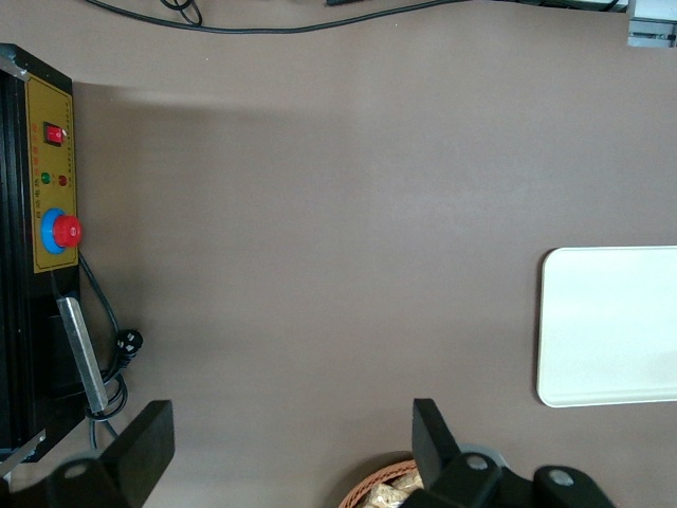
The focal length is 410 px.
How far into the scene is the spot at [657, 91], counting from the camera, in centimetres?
Approx. 63.3 cm.

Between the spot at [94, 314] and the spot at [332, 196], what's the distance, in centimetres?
Approx. 37.3 cm.

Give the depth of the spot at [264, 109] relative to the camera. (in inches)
Approx. 22.5 in.

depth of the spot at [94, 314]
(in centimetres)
Approx. 57.0 cm.

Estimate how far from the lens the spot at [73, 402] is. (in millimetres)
Approx. 533 mm.

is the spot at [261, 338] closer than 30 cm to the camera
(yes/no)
No.

